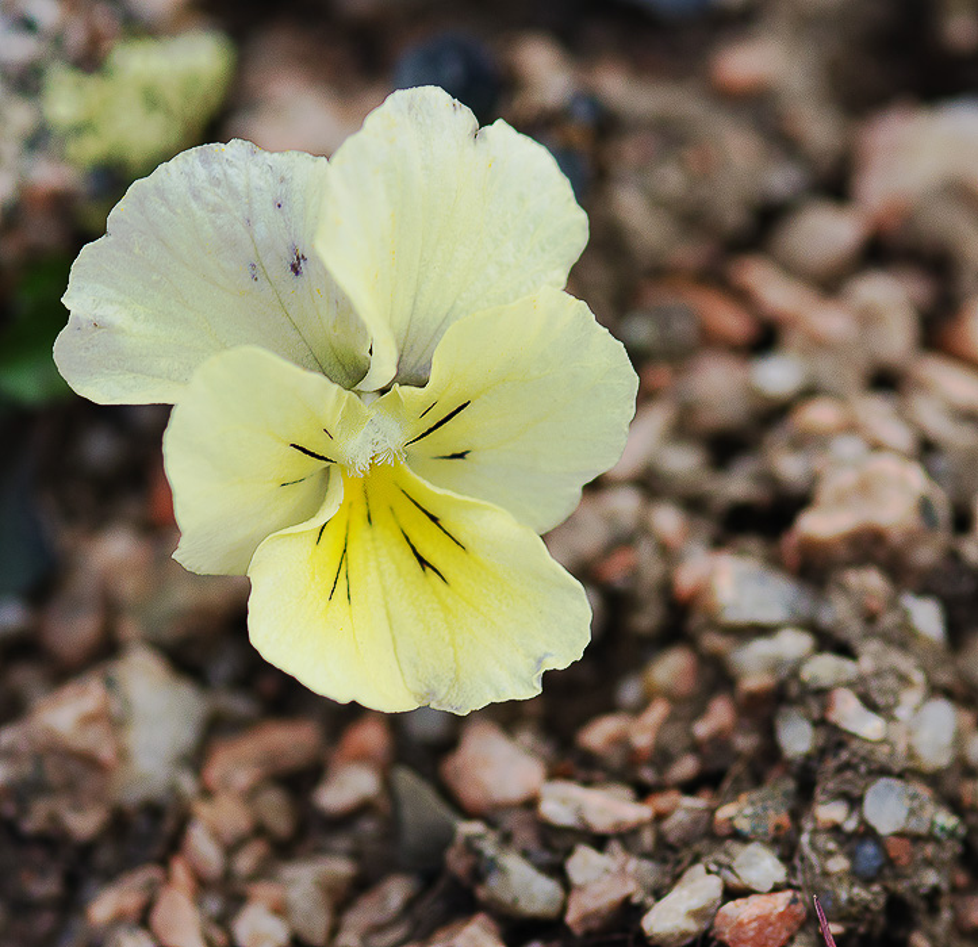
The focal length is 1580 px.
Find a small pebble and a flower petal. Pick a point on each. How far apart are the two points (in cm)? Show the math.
Small pebble: at (754, 594), depth ≈ 11.3 cm
Flower petal: at (414, 599), depth ≈ 9.8 cm
Offset in the image plane ≈ 2.4 cm
Depth offset = 11.3 - 9.8 = 1.5 cm
Total distance = sqrt(offset in the image plane^2 + depth offset^2) = sqrt(2.4^2 + 1.5^2) = 2.8 cm
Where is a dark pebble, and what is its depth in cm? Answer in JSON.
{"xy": [453, 71], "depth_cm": 13.5}
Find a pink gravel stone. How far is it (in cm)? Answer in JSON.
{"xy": [491, 770], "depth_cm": 10.9}
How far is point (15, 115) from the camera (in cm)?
14.0
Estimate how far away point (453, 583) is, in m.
0.098
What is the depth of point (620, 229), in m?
0.143
